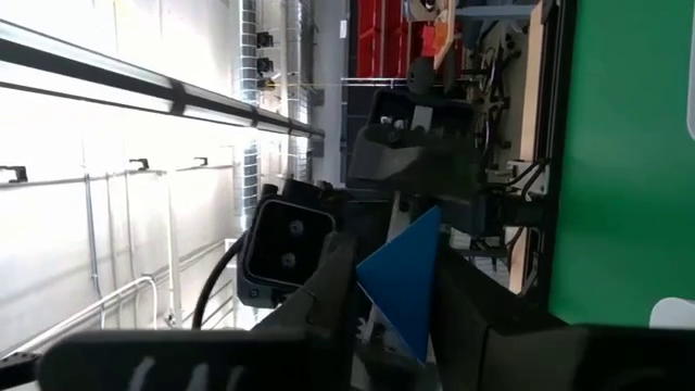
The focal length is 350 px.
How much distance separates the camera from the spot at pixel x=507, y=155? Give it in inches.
about 123.1 in

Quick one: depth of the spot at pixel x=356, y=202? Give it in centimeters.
about 19.5 cm

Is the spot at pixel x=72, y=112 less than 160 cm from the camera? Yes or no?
no

